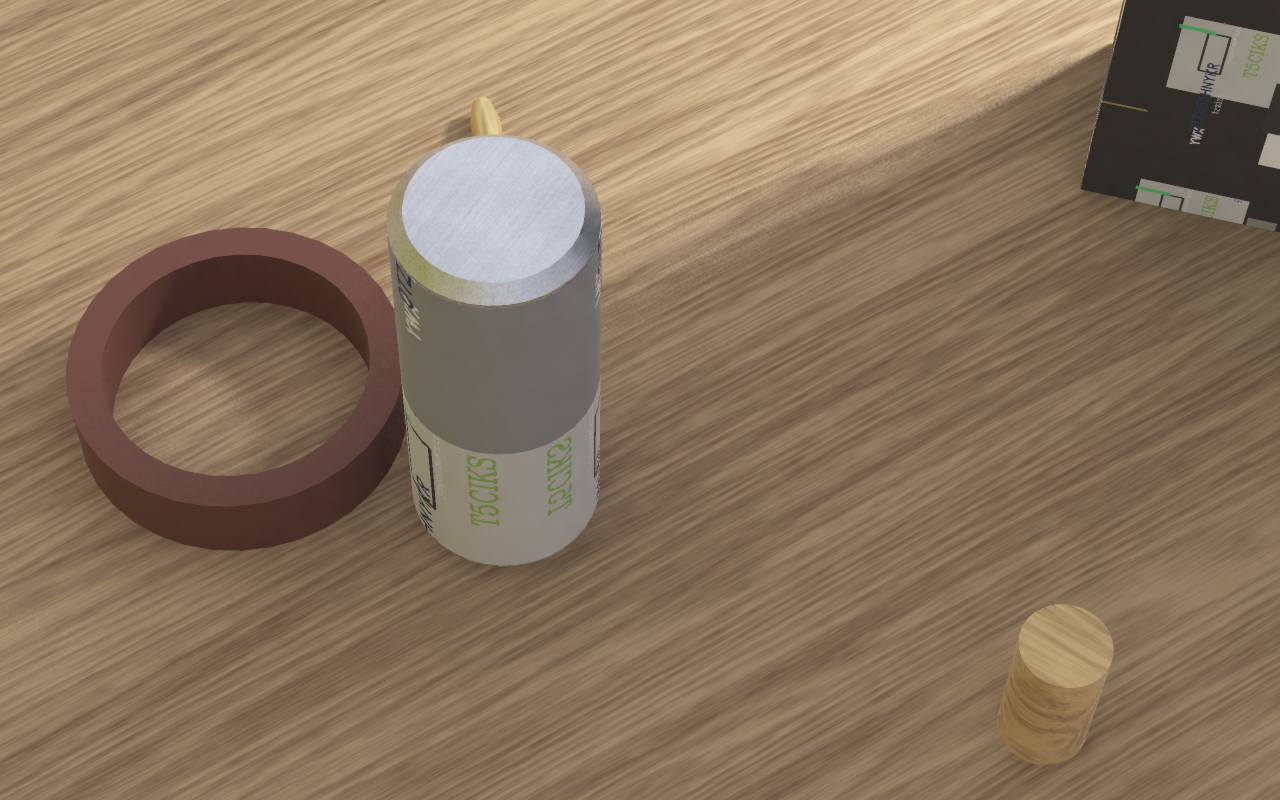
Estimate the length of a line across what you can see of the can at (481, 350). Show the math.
Physical span ~ 5.2 cm
Endpoints: (398, 350), (600, 350)
Apparent span = 600 - 398 = 202 px
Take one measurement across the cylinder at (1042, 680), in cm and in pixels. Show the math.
Physical span ~ 2.4 cm
Endpoints: (1010, 670), (1098, 699)
Apparent span = sqrt((1098 - 1010)**2 + (699 - 670)**2) = 93 px
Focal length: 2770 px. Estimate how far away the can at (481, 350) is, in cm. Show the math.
Depth = focal length * physical span / apparent span = 2770 * 5.2 / 202 = 71.3 cm
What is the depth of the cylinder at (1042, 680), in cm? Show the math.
Depth = focal length * physical span / apparent span = 2770 * 2.4 / 93 = 71.5 cm
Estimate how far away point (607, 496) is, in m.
0.793
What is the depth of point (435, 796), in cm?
74.1
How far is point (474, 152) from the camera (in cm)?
69.1
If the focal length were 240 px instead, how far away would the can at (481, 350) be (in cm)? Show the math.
Depth = focal length * physical span / apparent span = 240 * 5.2 / 202 = 6.2 cm
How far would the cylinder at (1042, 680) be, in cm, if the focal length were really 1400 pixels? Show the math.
Depth = focal length * physical span / apparent span = 1400 * 2.4 / 93 = 36.1 cm
